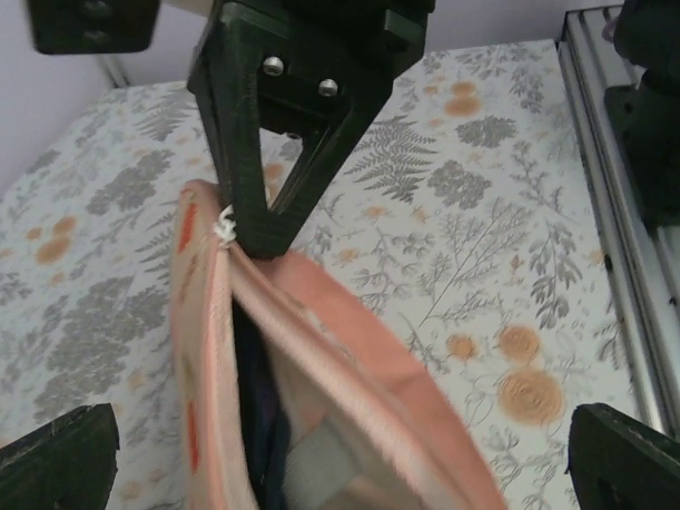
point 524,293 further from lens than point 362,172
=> No
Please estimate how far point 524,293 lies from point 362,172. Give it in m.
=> A straight line from point 524,293 to point 362,172 would be 0.218 m long.
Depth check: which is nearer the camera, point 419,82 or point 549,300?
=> Of point 419,82 and point 549,300, the camera is closer to point 549,300.
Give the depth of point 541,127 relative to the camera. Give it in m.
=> Point 541,127 appears at a camera distance of 0.499 m.
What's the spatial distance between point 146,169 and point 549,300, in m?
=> Point 146,169 and point 549,300 sit about 0.487 m from each other.
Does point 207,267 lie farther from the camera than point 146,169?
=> No
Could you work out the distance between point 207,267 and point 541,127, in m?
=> The real-world distance between point 207,267 and point 541,127 is approximately 0.443 m.
